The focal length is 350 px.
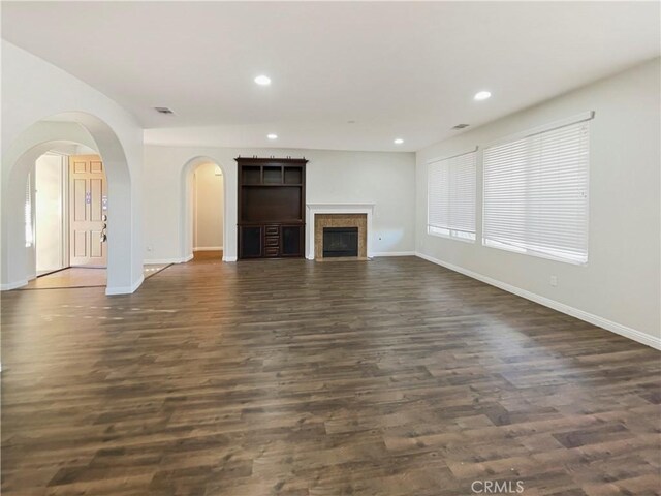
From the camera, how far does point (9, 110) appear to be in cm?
275

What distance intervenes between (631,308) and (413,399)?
8.66ft

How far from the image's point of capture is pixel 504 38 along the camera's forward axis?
2771mm

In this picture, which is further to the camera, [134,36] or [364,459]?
[134,36]

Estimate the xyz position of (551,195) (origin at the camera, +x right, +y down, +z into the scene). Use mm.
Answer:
(2803, -663, 4441)

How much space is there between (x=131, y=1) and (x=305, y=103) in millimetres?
2506

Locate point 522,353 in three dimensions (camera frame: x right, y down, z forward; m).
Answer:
(1.65, 0.91, 3.02)

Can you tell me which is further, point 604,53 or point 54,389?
point 604,53

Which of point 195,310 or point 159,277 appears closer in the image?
point 195,310

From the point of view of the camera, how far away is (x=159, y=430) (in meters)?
1.96

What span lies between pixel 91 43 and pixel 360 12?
2.25 meters

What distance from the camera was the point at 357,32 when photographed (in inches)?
106

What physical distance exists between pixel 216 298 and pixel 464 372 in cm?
347

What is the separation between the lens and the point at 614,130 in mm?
3529

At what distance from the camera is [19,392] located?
237 cm

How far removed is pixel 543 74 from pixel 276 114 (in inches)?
131

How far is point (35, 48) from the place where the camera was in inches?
116

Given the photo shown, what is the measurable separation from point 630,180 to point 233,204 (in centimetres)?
714

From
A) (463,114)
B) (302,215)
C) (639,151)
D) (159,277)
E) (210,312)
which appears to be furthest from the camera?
(302,215)

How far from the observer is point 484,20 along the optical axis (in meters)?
2.50

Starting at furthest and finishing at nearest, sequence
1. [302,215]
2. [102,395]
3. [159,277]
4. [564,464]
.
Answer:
[302,215] > [159,277] > [102,395] > [564,464]

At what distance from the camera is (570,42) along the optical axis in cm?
285

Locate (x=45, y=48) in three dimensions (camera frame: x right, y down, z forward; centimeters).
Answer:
(-241, -169, 296)
